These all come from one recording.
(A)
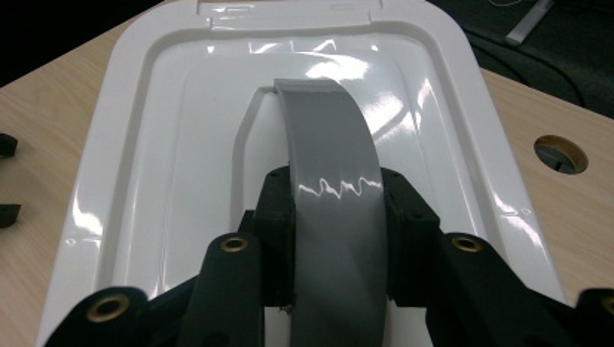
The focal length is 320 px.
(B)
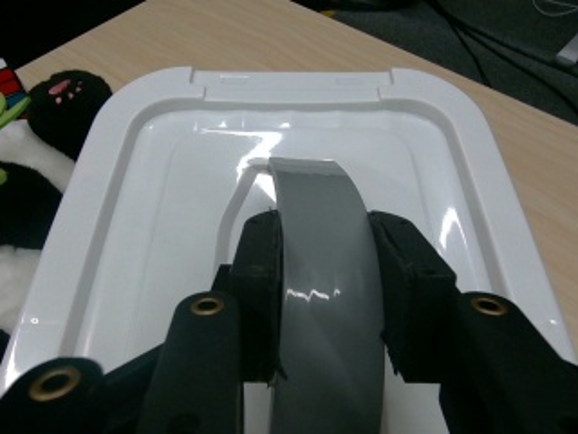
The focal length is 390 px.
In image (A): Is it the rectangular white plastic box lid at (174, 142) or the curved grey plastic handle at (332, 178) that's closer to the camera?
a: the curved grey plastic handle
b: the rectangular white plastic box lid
a
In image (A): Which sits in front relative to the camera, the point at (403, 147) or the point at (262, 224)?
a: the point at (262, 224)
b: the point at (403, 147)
a
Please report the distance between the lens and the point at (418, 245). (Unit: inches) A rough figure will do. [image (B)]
3 inches
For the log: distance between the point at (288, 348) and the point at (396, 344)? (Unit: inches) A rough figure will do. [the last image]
1 inch
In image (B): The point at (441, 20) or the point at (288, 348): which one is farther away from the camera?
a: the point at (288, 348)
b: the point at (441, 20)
b
